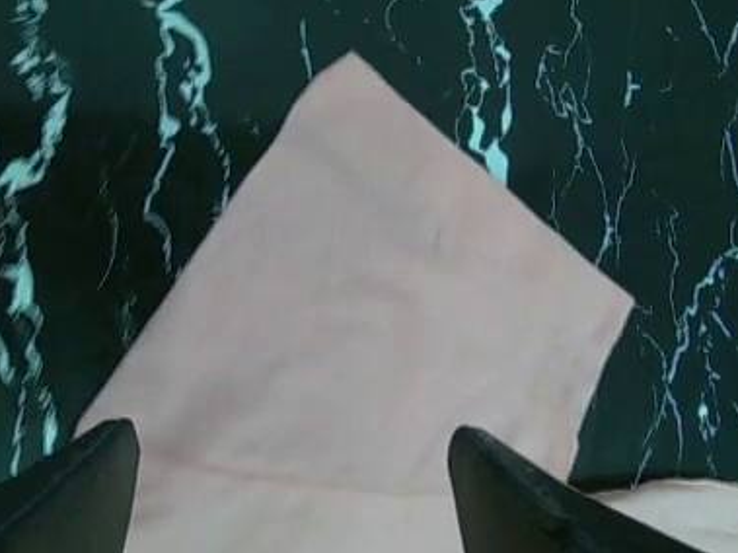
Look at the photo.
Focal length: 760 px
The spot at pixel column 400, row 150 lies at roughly 12.5 inches from the camera.
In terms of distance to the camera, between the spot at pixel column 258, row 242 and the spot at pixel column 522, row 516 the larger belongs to the spot at pixel column 258, row 242.
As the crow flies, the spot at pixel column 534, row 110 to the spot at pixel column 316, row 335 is 5.5 inches.
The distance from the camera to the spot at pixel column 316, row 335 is 11.9 inches.
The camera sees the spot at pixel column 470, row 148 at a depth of 13.1 inches.
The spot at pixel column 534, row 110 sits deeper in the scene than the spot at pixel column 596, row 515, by 9.8 inches.
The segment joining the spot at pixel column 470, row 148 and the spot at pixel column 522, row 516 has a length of 9.6 inches.
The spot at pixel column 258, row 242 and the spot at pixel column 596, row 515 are 8.3 inches apart.
